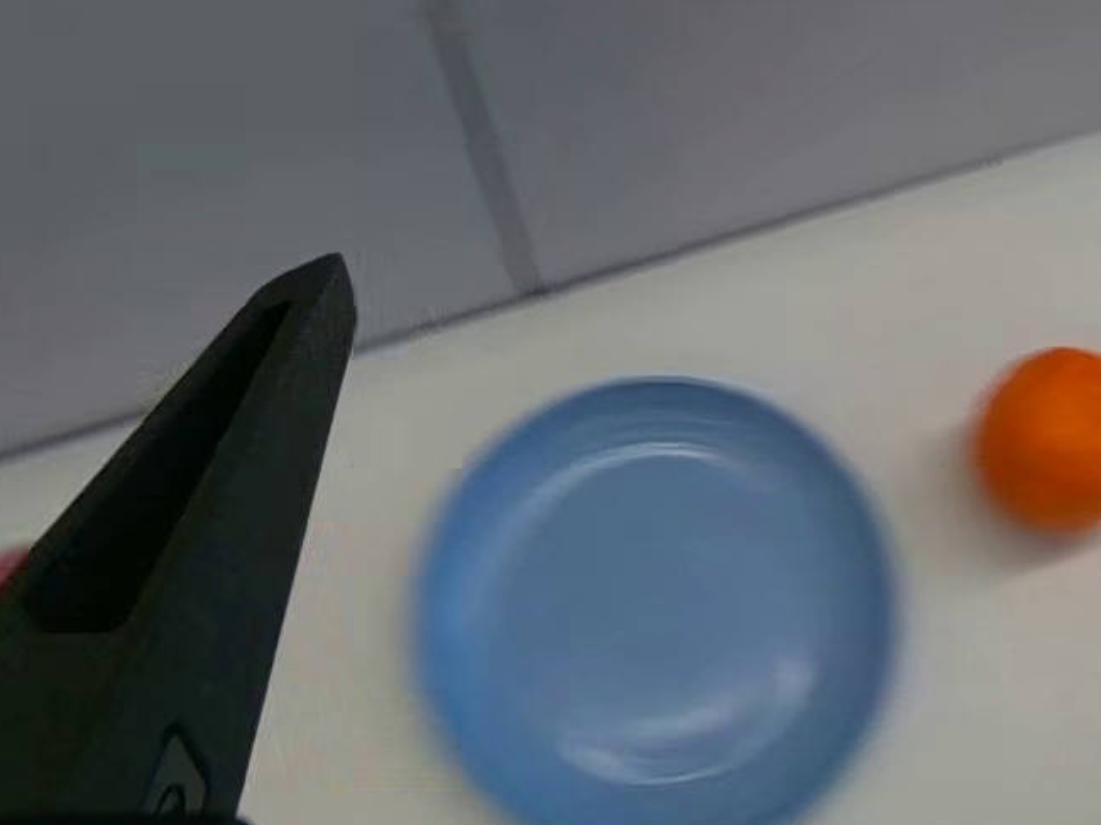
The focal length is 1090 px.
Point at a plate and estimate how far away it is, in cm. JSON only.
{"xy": [658, 592], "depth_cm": 46.9}
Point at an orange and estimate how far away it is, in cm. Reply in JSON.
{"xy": [1064, 435], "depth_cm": 42.8}
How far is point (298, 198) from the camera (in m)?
0.44
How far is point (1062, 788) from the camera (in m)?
0.43
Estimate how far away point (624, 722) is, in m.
0.44
